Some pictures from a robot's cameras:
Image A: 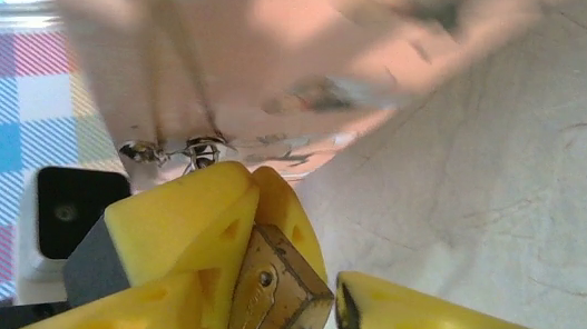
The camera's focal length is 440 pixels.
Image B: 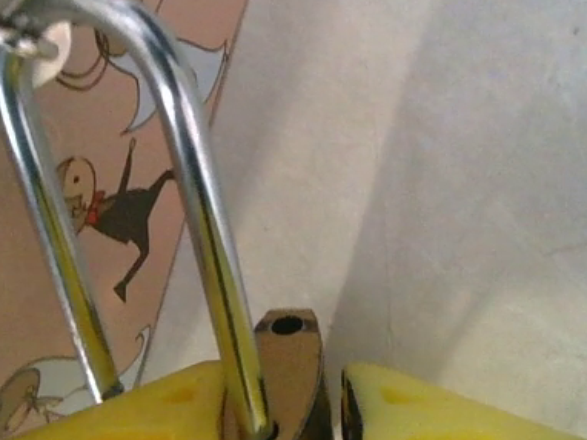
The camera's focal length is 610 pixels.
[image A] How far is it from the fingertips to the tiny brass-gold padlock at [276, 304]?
0.7 cm

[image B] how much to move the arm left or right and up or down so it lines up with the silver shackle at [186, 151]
1.1 cm to the left and 4.7 cm up

